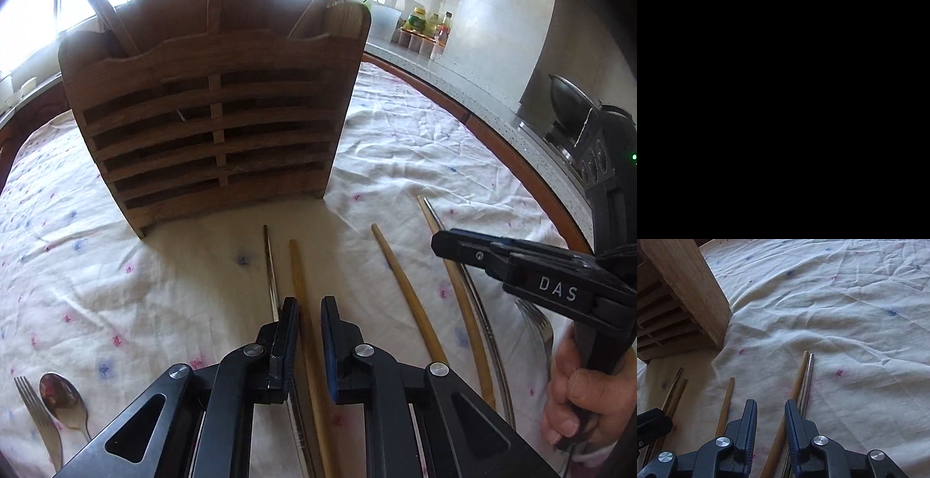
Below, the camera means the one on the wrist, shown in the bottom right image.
Which one's nearer, the surface at (736, 335) or the wooden chopstick at (796, 381)? Answer: the wooden chopstick at (796, 381)
Which one's nearer, the surface at (749, 289) or the surface at (641, 289)? Answer: the surface at (641, 289)
Which one's nearer, the surface at (862, 323) or the surface at (650, 285)? Answer: the surface at (650, 285)
Which one's nearer, the surface at (720, 289) or the surface at (880, 392)? Answer: the surface at (880, 392)
Straight-line distance, the wooden chopstick at (796, 381) to the surface at (862, 323)? I need it in cm. Answer: approximately 7.7 centimetres
